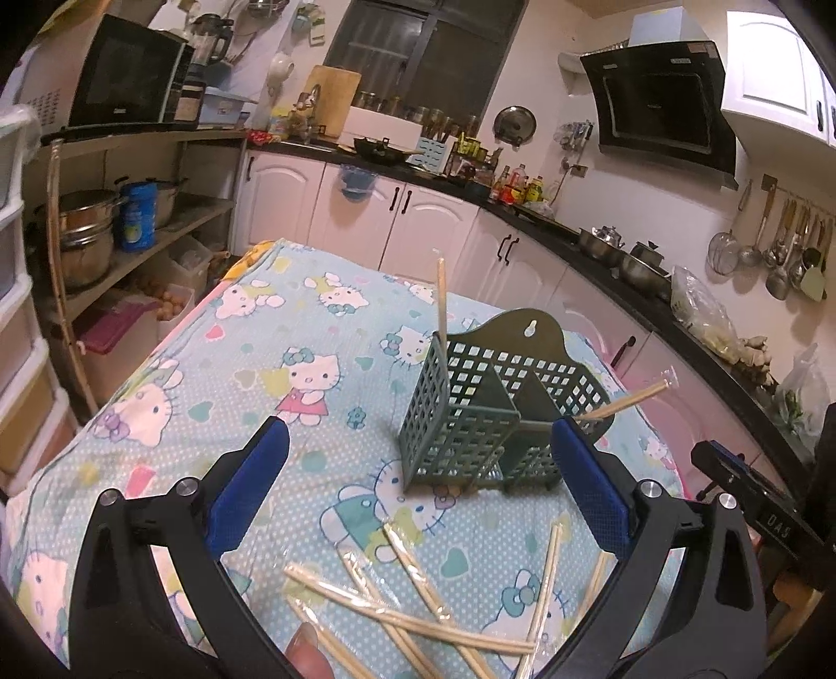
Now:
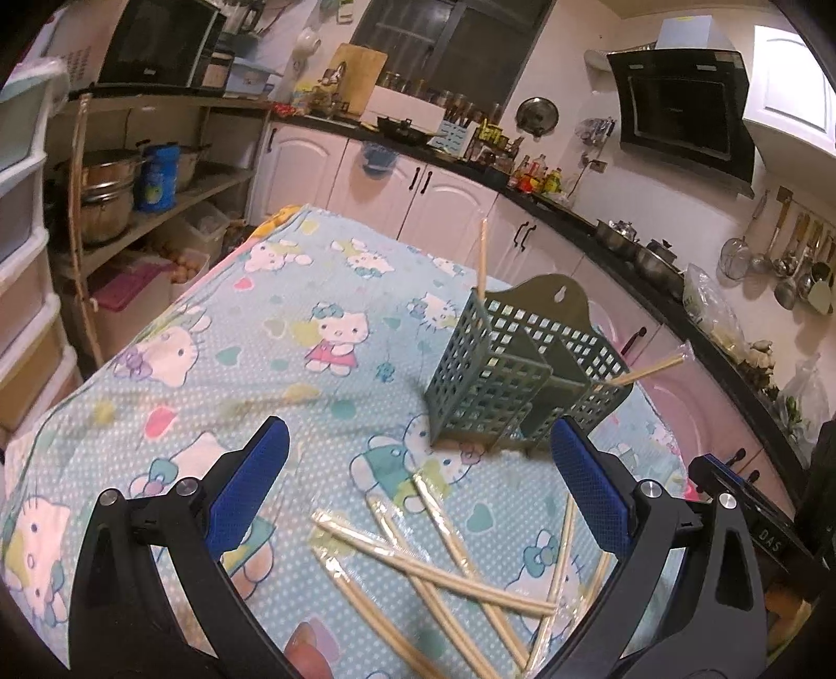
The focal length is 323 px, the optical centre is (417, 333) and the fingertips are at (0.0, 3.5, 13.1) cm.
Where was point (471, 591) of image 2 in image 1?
[446, 636]
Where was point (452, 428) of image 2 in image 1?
[424, 473]
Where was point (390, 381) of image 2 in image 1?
[361, 427]
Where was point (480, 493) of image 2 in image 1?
[455, 537]
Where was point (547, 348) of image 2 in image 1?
[521, 385]
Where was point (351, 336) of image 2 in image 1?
[322, 381]
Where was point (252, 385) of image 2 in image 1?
[223, 441]
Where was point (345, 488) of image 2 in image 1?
[317, 541]
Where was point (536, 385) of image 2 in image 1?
[505, 430]
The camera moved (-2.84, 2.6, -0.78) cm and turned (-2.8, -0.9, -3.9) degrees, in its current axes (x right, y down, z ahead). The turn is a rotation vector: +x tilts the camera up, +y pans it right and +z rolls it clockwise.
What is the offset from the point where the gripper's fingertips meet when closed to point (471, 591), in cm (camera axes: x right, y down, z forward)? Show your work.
Match in image 1: (446, 636)
Lens distortion: too large to triangulate
Depth ≈ 16.1 cm
Right of the camera ≈ 3.6 cm
Down from the camera ≈ 17.2 cm
Offset = (right, down, depth) − fingertips = (3.6, 17.2, 16.1) − (0.0, 3.5, 13.1) = (3.6, 13.7, 3.0) cm
Between the fingers? no
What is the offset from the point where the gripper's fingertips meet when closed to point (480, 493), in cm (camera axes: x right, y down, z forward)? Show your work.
Match in image 1: (455, 537)
Lens distortion: too large to triangulate
Depth ≈ 24.1 cm
Right of the camera ≈ 5.2 cm
Down from the camera ≈ 13.3 cm
Offset = (right, down, depth) − fingertips = (5.2, 13.3, 24.1) − (0.0, 3.5, 13.1) = (5.2, 9.8, 11.0) cm
Between the fingers? no
